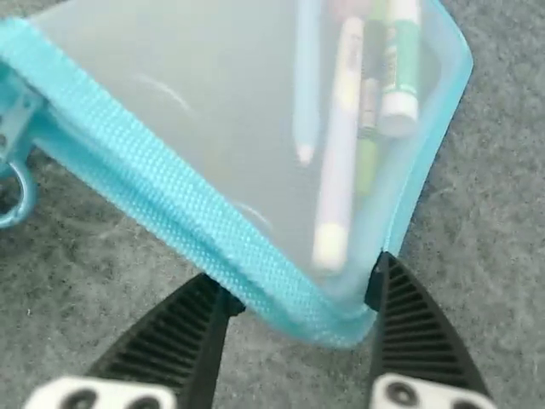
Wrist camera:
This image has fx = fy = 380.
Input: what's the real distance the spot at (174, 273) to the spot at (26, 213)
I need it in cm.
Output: From the spot at (174, 273) to the spot at (26, 213) it is 7.5 cm.
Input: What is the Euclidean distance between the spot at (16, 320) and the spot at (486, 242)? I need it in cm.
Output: The distance from the spot at (16, 320) to the spot at (486, 242) is 24.3 cm.
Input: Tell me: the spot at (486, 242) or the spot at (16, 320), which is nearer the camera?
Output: Measured from the camera, the closer of the spot at (486, 242) and the spot at (16, 320) is the spot at (16, 320).
